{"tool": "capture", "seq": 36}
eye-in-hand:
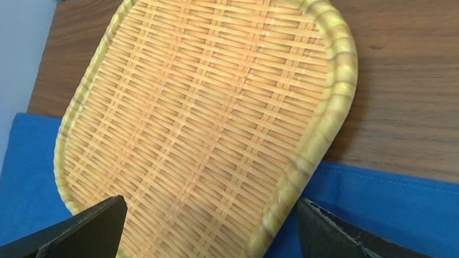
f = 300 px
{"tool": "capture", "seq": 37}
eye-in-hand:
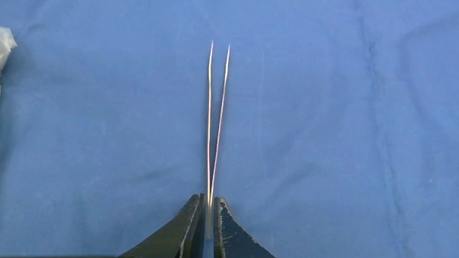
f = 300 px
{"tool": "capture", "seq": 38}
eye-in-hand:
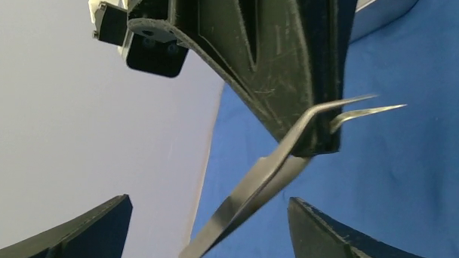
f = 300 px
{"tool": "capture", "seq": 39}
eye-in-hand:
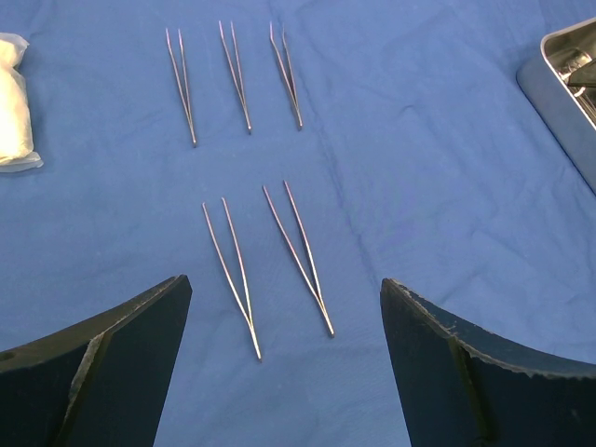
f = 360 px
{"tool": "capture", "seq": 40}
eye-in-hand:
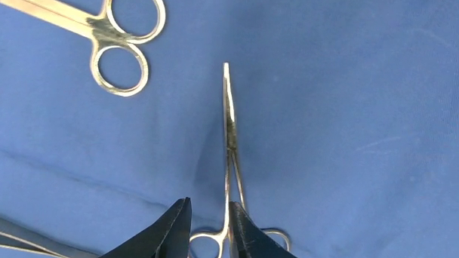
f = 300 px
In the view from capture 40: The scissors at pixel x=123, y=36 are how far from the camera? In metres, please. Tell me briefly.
About 0.137 meters.
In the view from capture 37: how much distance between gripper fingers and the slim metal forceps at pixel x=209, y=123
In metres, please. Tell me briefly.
approx 0.054 meters
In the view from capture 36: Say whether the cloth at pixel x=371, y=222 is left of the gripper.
no
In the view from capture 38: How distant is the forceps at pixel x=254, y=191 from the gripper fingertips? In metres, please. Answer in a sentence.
The gap is 0.051 meters.
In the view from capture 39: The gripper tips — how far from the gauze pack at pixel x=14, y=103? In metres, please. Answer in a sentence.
The gap is 0.266 meters.
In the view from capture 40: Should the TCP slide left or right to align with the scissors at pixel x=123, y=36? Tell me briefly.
Left, that's it.
